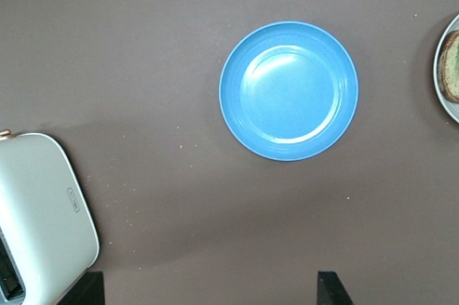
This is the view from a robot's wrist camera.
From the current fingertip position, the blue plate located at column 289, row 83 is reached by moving 0.09 metres right, 0.12 metres up and 0.38 metres forward.
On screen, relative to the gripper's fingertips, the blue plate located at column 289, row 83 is higher.
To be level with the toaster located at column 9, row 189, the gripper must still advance 0.26 metres.
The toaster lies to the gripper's left.
